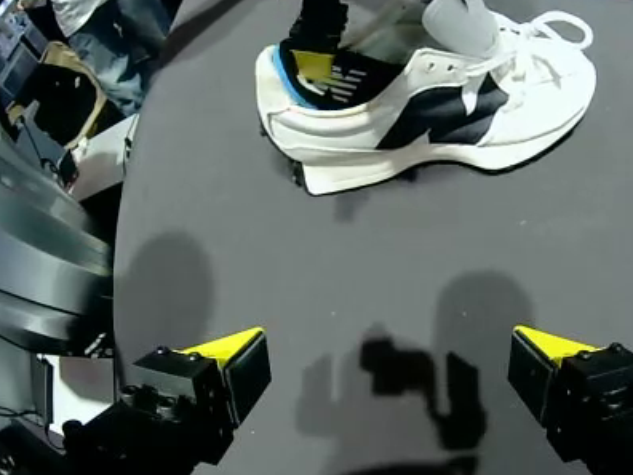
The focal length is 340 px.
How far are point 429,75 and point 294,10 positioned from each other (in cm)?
33.0

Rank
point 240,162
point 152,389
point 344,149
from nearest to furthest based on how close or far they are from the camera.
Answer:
point 152,389 → point 344,149 → point 240,162

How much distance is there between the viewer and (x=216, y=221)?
318 millimetres

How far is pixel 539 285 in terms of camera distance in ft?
0.699

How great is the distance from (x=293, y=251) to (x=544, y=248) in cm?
20.5

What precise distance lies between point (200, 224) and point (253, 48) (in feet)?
0.803

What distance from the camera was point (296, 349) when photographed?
0.258 metres

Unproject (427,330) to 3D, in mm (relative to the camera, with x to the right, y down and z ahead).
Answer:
(79, 69, 232)

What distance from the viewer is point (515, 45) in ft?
0.593

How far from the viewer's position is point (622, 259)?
0.192 metres

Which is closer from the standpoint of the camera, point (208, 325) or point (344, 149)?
point (344, 149)

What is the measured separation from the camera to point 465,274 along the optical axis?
235 mm

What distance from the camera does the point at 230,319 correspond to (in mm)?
282

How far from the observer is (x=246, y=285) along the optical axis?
287 mm

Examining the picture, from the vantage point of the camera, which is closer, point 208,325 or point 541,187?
point 541,187

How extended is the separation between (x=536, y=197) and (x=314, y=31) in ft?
0.699

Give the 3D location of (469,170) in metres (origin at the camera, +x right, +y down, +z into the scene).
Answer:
(0.127, -0.056, 0.259)

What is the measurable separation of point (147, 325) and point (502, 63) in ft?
1.261

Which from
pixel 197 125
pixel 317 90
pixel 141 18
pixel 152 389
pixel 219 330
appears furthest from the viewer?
pixel 141 18

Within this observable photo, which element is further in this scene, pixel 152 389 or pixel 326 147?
pixel 326 147

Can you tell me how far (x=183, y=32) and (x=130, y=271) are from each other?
0.405 meters

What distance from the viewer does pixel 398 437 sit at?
21.3cm

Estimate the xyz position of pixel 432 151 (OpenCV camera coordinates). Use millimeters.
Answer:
(88, -66, 243)
